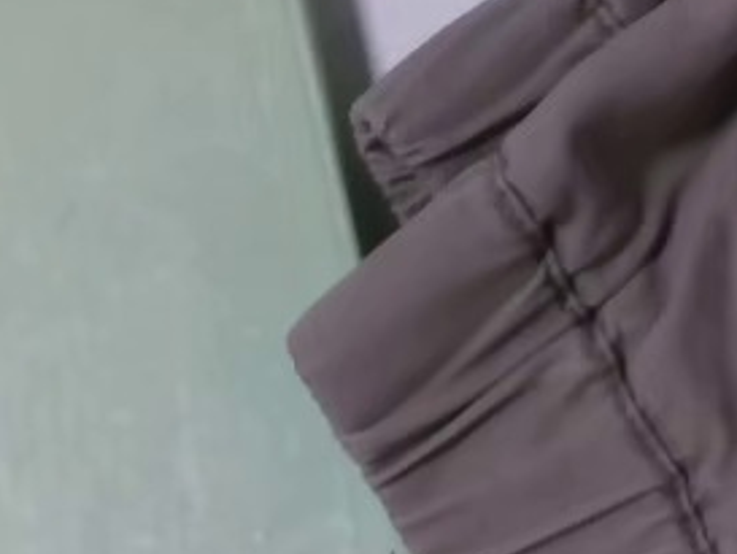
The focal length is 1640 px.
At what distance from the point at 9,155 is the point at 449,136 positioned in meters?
0.09

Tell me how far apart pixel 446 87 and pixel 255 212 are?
4.7 cm

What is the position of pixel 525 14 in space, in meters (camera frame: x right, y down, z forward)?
(0.026, -0.043, 0.269)

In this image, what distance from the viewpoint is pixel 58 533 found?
0.29 metres

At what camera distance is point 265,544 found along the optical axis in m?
0.28

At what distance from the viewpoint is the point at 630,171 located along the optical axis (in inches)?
9.78

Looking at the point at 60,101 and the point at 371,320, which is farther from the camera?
the point at 60,101

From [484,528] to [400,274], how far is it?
4.1cm

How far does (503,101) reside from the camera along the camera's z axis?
0.27m

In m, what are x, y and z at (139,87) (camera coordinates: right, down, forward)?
(-0.042, -0.034, 0.306)

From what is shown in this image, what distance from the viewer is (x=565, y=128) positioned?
23.8 centimetres

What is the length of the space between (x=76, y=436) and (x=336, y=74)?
79 mm

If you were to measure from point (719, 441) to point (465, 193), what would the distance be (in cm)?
5.3

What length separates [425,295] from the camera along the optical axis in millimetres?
247

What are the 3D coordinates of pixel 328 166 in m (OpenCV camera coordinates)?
(-0.007, -0.020, 0.293)

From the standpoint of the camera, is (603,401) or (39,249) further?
(39,249)

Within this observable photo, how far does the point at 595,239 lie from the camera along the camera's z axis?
24.6 centimetres

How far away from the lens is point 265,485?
0.937 feet

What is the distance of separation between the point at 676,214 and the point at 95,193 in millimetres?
110

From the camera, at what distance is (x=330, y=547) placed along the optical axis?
28.0 cm
